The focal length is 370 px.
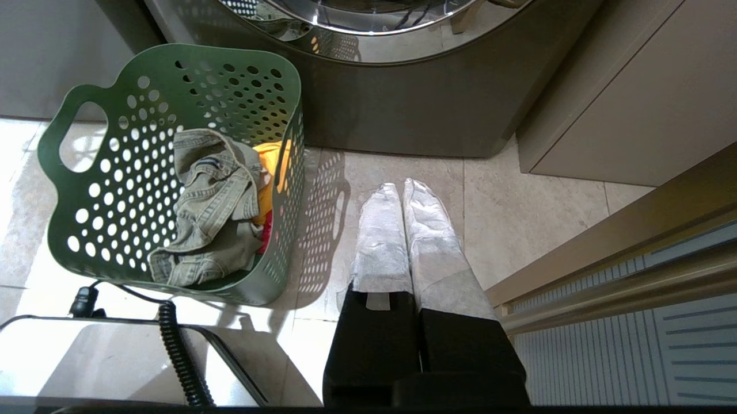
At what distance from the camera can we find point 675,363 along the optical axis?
27.7 cm

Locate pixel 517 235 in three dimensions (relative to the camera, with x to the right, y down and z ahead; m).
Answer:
(0.329, 0.063, 0.811)

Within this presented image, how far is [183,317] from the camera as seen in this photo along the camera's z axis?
2.327 feet

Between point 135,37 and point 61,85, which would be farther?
point 61,85

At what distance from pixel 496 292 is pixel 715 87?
0.47 meters

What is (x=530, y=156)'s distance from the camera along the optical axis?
32.72 inches

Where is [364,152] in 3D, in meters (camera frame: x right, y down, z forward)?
(-0.010, -0.129, 0.877)

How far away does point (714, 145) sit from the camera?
0.69 meters

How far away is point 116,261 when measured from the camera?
0.56m

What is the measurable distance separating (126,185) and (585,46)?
774 mm

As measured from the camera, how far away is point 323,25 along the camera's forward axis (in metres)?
0.53

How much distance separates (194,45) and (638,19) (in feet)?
2.12

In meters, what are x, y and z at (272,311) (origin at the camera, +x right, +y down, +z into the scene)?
(-0.189, 0.205, 0.720)

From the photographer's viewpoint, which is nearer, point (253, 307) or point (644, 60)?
point (644, 60)

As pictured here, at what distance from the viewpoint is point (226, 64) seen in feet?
2.00

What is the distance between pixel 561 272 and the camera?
0.47 m

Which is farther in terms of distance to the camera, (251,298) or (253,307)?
(253,307)

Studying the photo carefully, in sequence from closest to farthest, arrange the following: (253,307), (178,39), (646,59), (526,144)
(646,59)
(178,39)
(253,307)
(526,144)

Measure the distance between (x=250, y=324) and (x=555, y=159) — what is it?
0.72m

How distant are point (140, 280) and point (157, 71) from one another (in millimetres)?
345

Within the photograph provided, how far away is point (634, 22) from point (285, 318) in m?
0.74

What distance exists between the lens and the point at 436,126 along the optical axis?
0.75 meters

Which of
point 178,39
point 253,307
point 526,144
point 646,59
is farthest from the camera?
point 526,144
